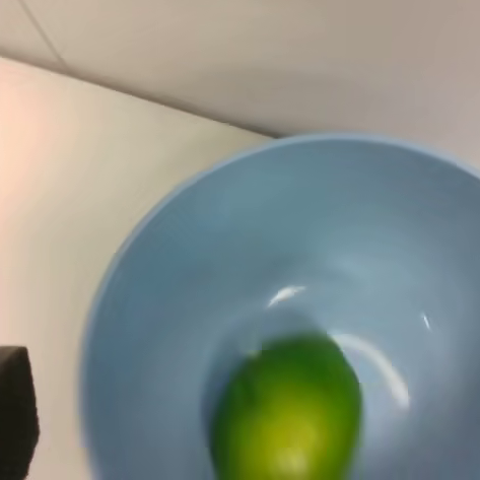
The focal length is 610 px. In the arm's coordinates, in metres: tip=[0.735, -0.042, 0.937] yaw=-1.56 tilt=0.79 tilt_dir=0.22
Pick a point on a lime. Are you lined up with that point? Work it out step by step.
Lime: at (287, 414)
Spot straight below the gripper: (341, 439)
Gap right in the picture ≈ -0.019 m
Gap up in the picture ≈ 0.009 m
Picture right, in the arm's axes = (cos(yaw), sin(yaw)) = (cos(-1.56), sin(-1.56)) = (0.011, -1.000)
Picture up, in the arm's axes = (-sin(yaw), cos(yaw)) = (1.000, 0.011)
Move = gap right × picture right + gap up × picture up = -0.019 × (0.011, -1.000) + 0.009 × (1.000, 0.011) = (0.009, 0.019) m
New position = tip + move = (0.735, -0.042) + (0.009, 0.019) = (0.744, -0.023) m
Distance to move = √(0.009² + 0.019²) = 0.021 m
Lined up (within 0.02 m)? 0.021 ≥ 0.02, so no
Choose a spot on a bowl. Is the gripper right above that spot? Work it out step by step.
Bowl: at (375, 242)
Spot straight below the gripper: (341, 439)
Gap right in the picture ≈ 0.020 m
Gap up in the picture ≈ 0.092 m
Picture right, in the arm's axes = (cos(yaw), sin(yaw)) = (cos(-1.56), sin(-1.56)) = (0.011, -1.000)
Picture up, in the arm's axes = (-sin(yaw), cos(yaw)) = (1.000, 0.011)
Move = gap right × picture right + gap up × picture up = 0.020 × (0.011, -1.000) + 0.092 × (1.000, 0.011) = (0.092, -0.019) m
New position = tip + move = (0.735, -0.042) + (0.092, -0.019) = (0.827, -0.061) m
Distance to move = √(0.092² + (-0.019)²) = 0.094 m
Lined up (within 0.02 m)? 0.094 ≥ 0.02, so no
